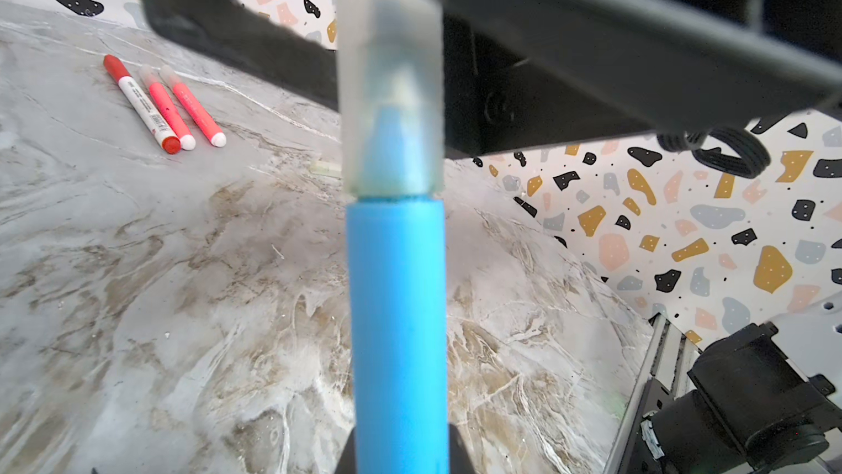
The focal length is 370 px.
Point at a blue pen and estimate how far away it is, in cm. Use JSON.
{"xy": [397, 302], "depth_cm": 5.3}
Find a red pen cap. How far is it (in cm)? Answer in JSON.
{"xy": [114, 65], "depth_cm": 38.7}
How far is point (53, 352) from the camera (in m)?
0.204
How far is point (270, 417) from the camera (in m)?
0.234
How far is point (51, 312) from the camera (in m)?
0.218
